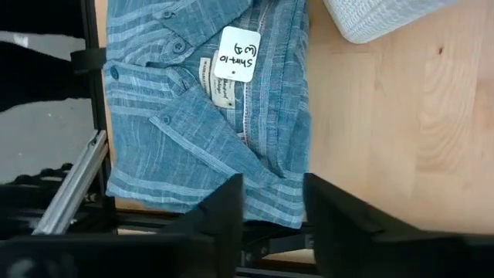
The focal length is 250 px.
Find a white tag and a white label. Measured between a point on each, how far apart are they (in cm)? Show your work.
White tag: pixel (239, 43), depth ≈ 22.5 cm
White label: pixel (204, 66), depth ≈ 23.1 cm
Offset in the image plane ≈ 3.8 cm
Depth offset = 23.1 − 22.5 = 0.6 cm
Total distance = √(offset in the image plane² + depth offset²) = √(3.8² + 0.6²) = 3.8 cm
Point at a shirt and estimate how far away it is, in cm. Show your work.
Position in the image: (187, 142)
Edges: (110, 113), (309, 113)
Size in pixels = 309 − 110 = 199 px
Physical size ≈ 20.3 cm
Distance from the camera = focal length × physical size ÷ size in pixels = 250 × 20.3 ÷ 199 = 25.5 cm
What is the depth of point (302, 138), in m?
0.241
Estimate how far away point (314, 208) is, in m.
0.091
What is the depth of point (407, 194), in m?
0.273
